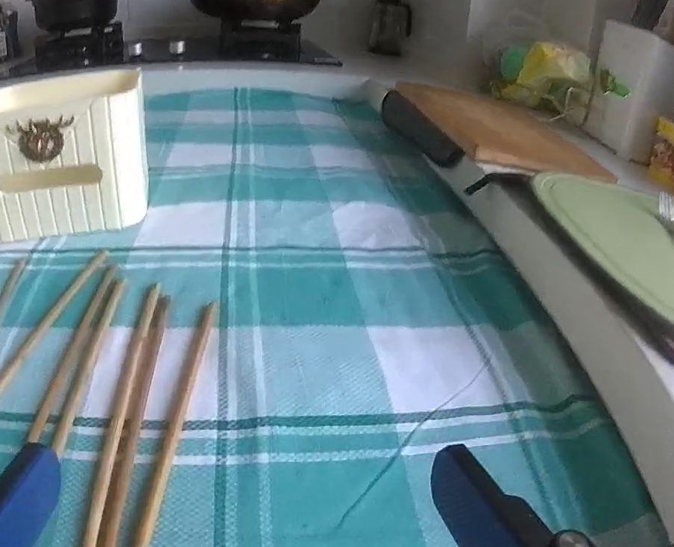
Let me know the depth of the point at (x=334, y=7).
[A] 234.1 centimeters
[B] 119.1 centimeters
B
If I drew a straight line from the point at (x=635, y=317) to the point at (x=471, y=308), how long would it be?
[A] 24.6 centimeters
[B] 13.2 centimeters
B
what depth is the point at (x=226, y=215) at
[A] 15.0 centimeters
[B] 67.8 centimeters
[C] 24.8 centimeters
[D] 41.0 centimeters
D
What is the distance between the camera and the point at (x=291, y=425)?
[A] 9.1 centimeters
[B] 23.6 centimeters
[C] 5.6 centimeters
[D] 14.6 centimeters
B
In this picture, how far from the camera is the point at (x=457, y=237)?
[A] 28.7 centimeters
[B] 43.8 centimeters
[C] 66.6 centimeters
B
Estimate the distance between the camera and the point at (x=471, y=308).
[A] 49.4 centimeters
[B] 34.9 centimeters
B
